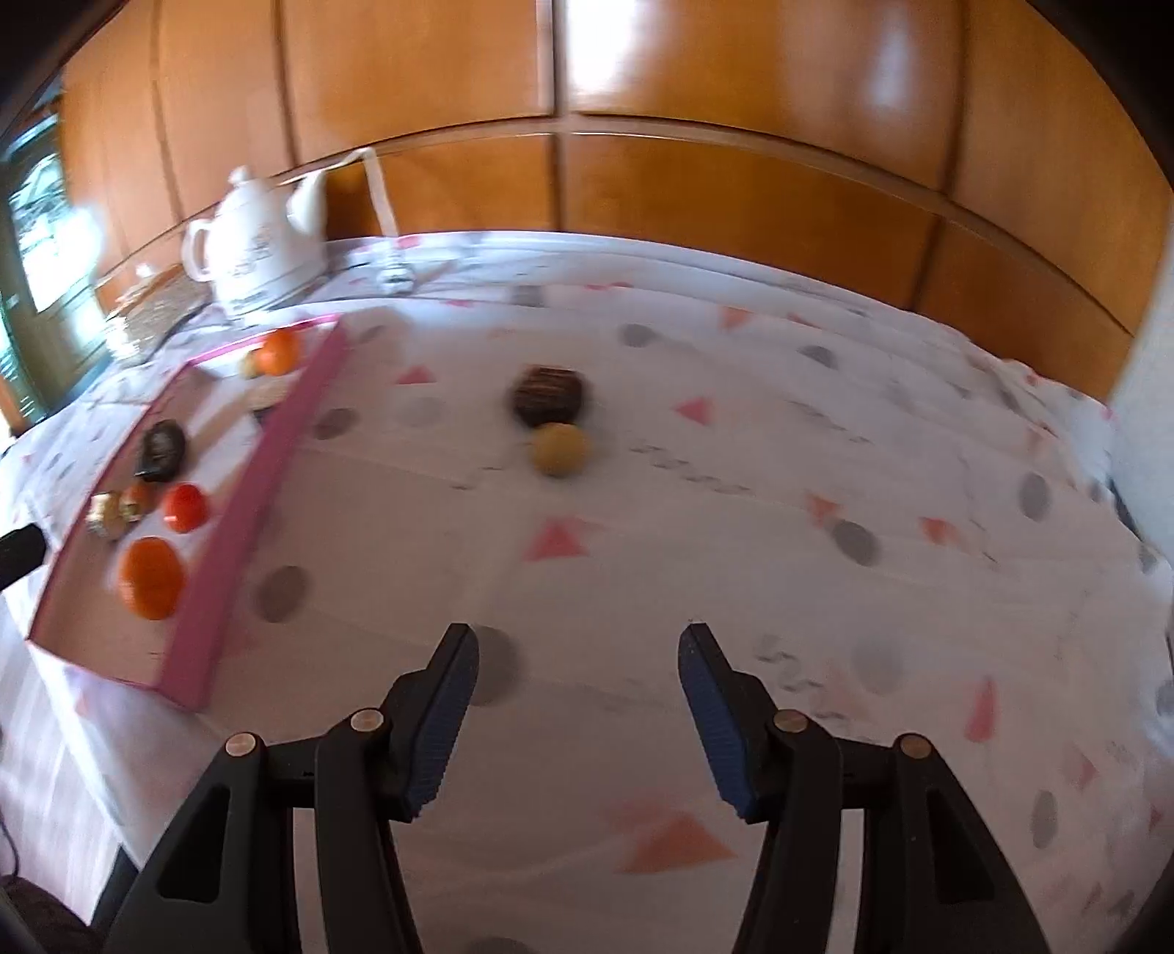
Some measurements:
If I flick the orange at pixel (279, 352) sideways toward whichever left-or-right border of the image is farthest, does it go left or right?
A: right
B: left
Answer: A
To reach the orange at pixel (279, 352) starting at the yellow fruit at pixel (560, 448), which would be the wrong way to move in the image, right or left?
A: right
B: left
Answer: A
